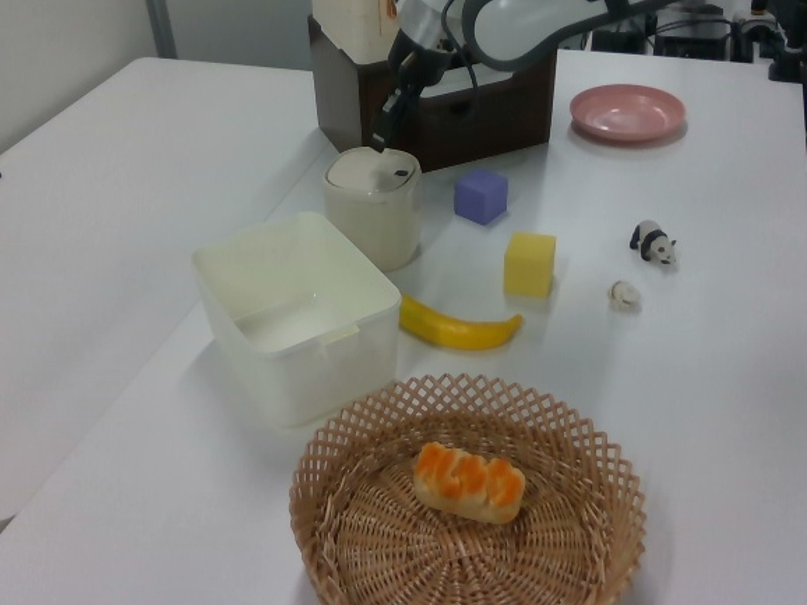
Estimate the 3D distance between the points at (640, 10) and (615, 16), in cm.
2.4
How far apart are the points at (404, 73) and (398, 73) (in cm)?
0.8
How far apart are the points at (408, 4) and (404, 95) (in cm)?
11.2
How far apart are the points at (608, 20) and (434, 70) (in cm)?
24.9
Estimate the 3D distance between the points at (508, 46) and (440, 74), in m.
0.184
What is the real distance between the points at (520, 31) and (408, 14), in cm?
18.5
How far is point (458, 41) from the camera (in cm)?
102.0
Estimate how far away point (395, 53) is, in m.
1.057
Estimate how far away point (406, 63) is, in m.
1.048
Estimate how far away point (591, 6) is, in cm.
85.3
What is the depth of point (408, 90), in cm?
106.9
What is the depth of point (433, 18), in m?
0.993
